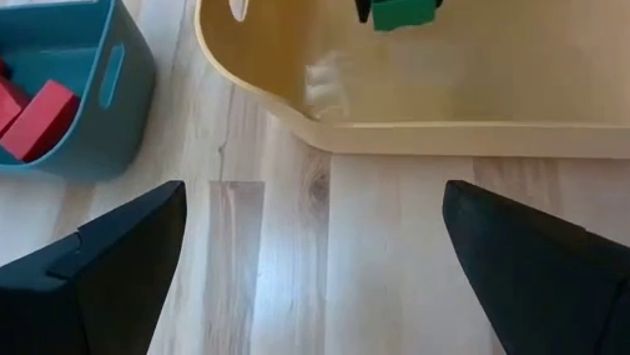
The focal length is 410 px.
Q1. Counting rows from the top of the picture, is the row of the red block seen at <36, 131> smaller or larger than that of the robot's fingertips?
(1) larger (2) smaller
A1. 2

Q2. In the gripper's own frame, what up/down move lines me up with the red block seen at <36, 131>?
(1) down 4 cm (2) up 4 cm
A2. 1

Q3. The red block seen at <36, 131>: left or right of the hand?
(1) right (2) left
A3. 2

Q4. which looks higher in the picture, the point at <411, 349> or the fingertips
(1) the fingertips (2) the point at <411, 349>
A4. 1

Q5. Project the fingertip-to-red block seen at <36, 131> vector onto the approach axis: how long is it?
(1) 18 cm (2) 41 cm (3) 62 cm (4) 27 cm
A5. 1

